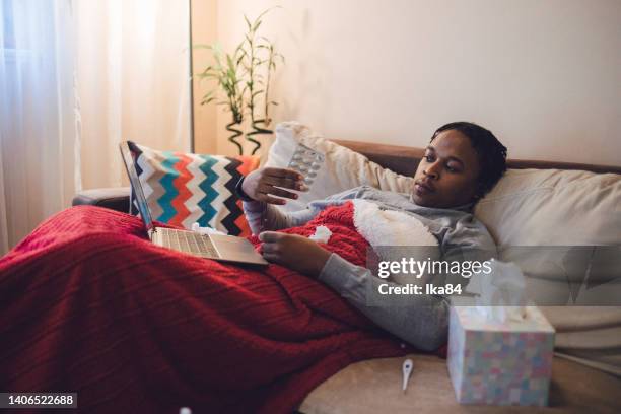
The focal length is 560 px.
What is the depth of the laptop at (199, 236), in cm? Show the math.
Endpoints: (119, 146), (266, 264)
Actual span ≈ 43.1 cm
Apparent span = √((266 - 119)² + (264 - 146)²) = 189 px
Distance from the camera = focal length × actual span / apparent span = 560 × 43.1 / 189 = 127.7 cm
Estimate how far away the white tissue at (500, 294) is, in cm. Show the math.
Endpoints: (500, 261), (500, 321)
Actual span ≈ 10.9 cm
Apparent span = 321 - 261 = 60 px
Distance from the camera = focal length × actual span / apparent span = 560 × 10.9 / 60 = 101.7 cm
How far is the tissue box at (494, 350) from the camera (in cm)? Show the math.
Endpoints: (446, 355), (553, 355)
Actual span ≈ 18.5 cm
Apparent span = 553 - 446 = 107 px
Distance from the camera = focal length × actual span / apparent span = 560 × 18.5 / 107 = 96.8 cm
